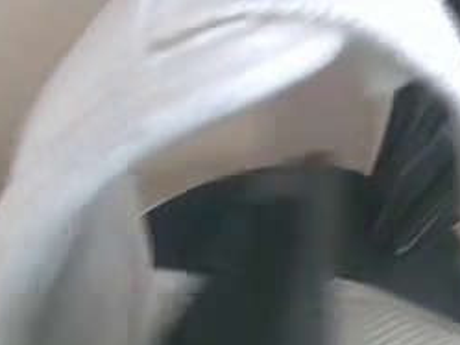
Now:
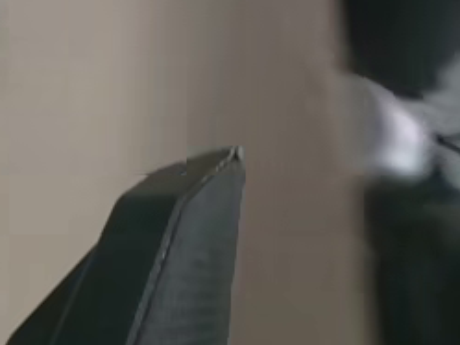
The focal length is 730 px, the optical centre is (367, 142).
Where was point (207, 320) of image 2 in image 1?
on the gripper
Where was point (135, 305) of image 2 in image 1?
on the gripper
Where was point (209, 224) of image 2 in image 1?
on the gripper
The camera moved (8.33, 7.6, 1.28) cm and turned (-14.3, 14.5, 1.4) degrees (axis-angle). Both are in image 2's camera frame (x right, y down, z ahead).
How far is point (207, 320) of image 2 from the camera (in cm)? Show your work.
Match in image 1: it moves with the camera, so can't triangulate
Estimated depth ≈ 8.1 cm
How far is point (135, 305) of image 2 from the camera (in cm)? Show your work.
Match in image 1: it moves with the camera, so can't triangulate
Estimated depth ≈ 6.4 cm
